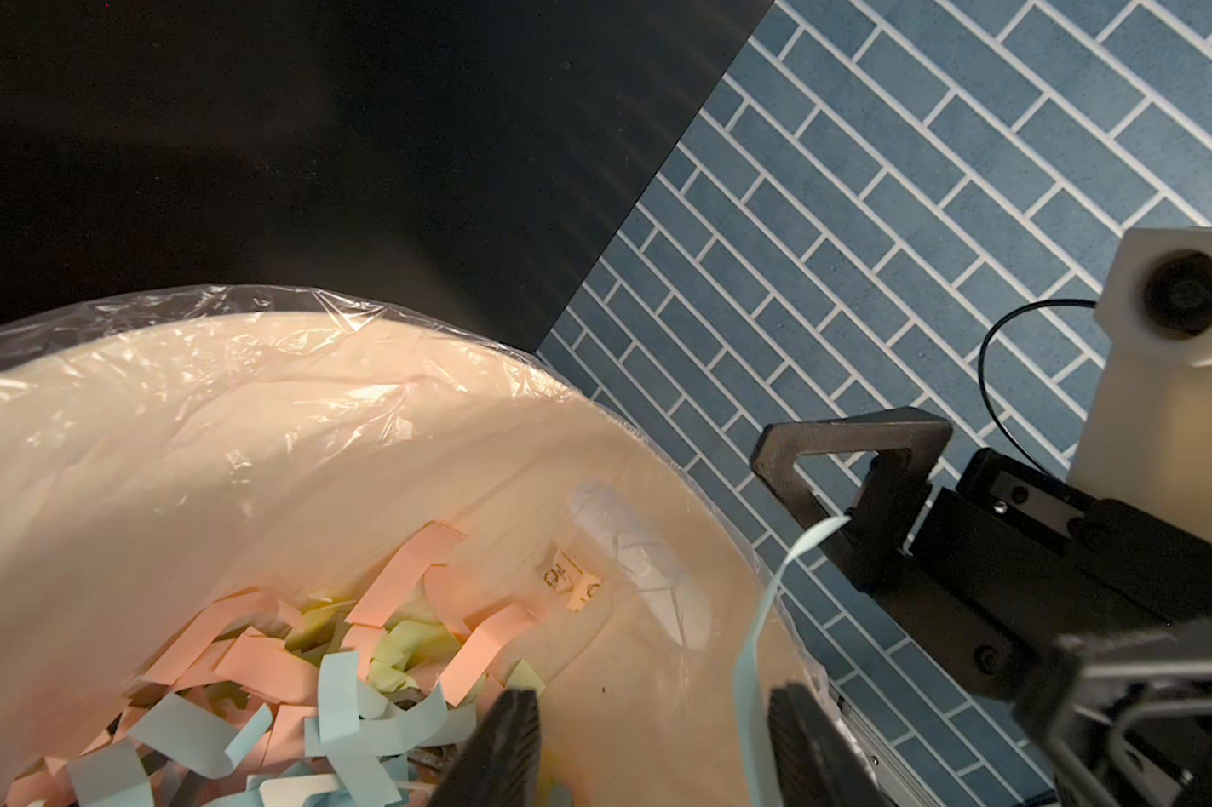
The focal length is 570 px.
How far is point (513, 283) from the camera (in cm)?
34.7
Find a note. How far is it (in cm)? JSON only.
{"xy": [424, 552], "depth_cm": 25.5}
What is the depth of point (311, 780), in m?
0.24
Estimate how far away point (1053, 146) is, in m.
0.51
